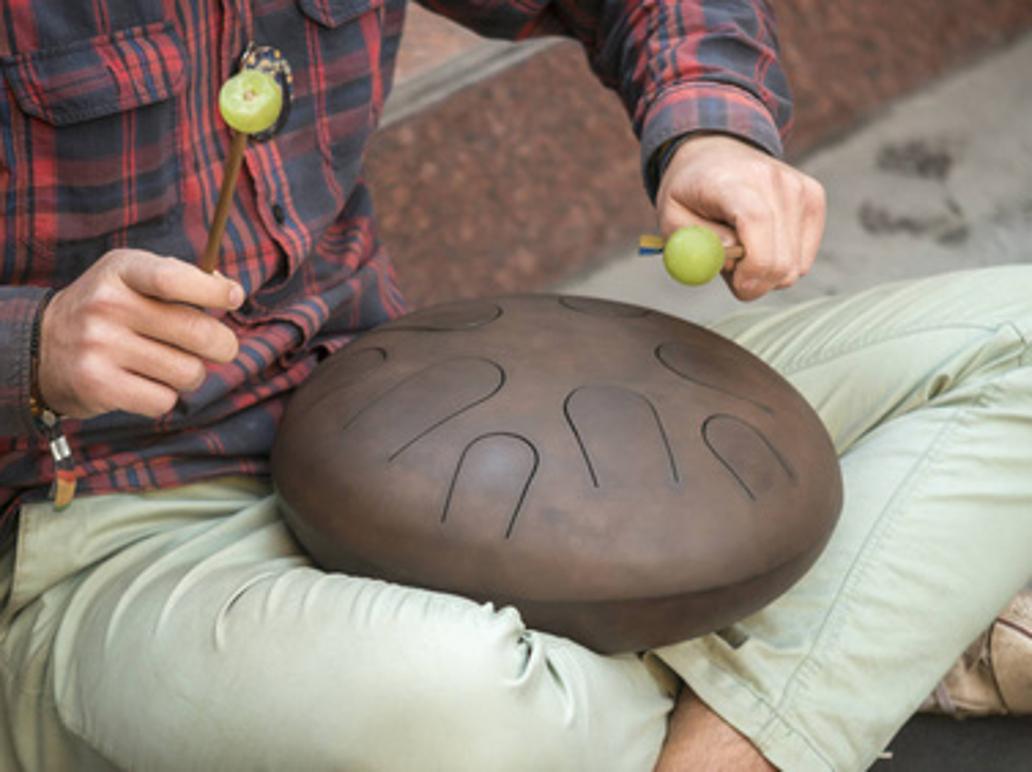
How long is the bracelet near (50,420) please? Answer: roughly 10.4 cm
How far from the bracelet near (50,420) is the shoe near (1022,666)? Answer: roughly 61.6 cm
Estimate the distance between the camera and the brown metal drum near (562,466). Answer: roughly 113.4 cm
